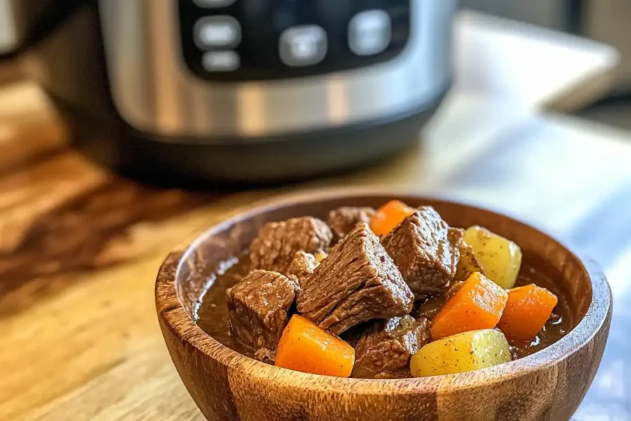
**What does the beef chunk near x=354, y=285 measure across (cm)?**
3.8 centimetres.

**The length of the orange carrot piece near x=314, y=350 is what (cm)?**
2.7 centimetres.

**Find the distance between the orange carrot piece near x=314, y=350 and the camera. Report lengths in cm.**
43.1 centimetres.

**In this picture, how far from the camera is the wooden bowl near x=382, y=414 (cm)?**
39.7 centimetres.

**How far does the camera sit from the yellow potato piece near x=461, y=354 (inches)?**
16.8 inches.

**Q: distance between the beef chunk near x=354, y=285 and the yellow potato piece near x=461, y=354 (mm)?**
46 millimetres.

